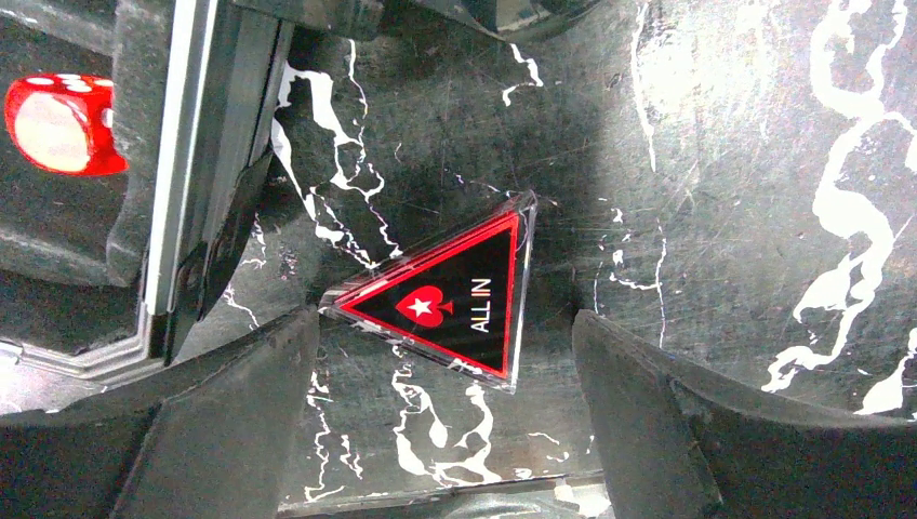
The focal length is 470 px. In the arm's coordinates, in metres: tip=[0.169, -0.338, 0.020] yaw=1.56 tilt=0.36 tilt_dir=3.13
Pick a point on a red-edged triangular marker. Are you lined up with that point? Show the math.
Red-edged triangular marker: at (460, 303)
Spot straight below the gripper: (442, 319)
Offset right in the image ≈ 0.006 m
Offset up in the image ≈ 0.009 m
Image right, in the arm's axes = (cos(yaw), sin(yaw)) = (cos(1.56), sin(1.56)) = (0.011, 1.000)
Image up, in the arm's axes = (-sin(yaw), cos(yaw)) = (-1.000, 0.011)
Move = offset right × image right + offset up × image up = 0.006 × (0.011, 1.000) + 0.009 × (-1.000, 0.011) = (-0.009, 0.006) m
Target = tip + move = (0.169, -0.338) + (-0.009, 0.006) = (0.160, -0.332) m
Distance to move = √((-0.009)² + 0.006²) = 0.011 m
Lined up (within 0.02 m)? 0.011 < 0.02, so yes
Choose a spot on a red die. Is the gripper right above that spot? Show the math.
Red die: at (60, 124)
Spot straight below the gripper: (442, 319)
Offset right in the image ≈ -0.077 m
Offset up in the image ≈ 0.067 m
Image right, in the arm's axes = (cos(yaw), sin(yaw)) = (cos(1.56), sin(1.56)) = (0.011, 1.000)
Image up, in the arm's axes = (-sin(yaw), cos(yaw)) = (-1.000, 0.011)
Move = offset right × image right + offset up × image up = -0.077 × (0.011, 1.000) + 0.067 × (-1.000, 0.011) = (-0.068, -0.076) m
Target = tip + move = (0.169, -0.338) + (-0.068, -0.076) = (0.101, -0.414) m
Distance to move = √((-0.068)² + (-0.076)²) = 0.102 m
Lined up (within 0.02 m)? 0.102 ≥ 0.02, so no
